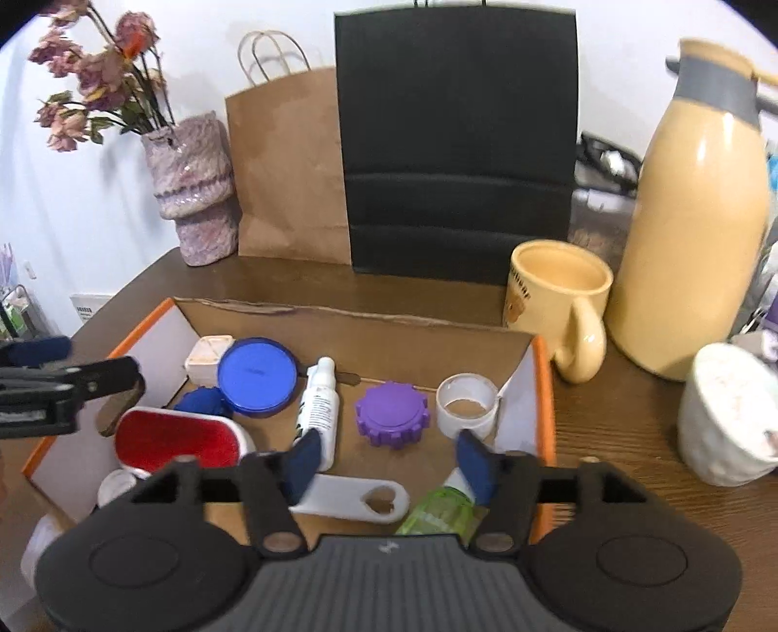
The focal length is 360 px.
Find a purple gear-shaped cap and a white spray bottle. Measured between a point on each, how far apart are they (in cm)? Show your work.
Purple gear-shaped cap: at (392, 413), depth ≈ 25.2 cm
White spray bottle: at (321, 404), depth ≈ 25.1 cm
Difference in the image plane ≈ 5.0 cm
Depth difference = 25.2 − 25.1 = 0.1 cm
Total distance = √(difference in the image plane² + depth difference²) = √(5.0² + 0.1²) = 5.0 cm
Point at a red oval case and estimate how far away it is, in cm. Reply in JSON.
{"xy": [178, 440], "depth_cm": 22.0}
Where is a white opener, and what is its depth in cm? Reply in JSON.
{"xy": [360, 499], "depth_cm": 20.2}
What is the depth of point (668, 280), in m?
0.233
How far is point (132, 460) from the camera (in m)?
0.213
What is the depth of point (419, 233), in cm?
39.7
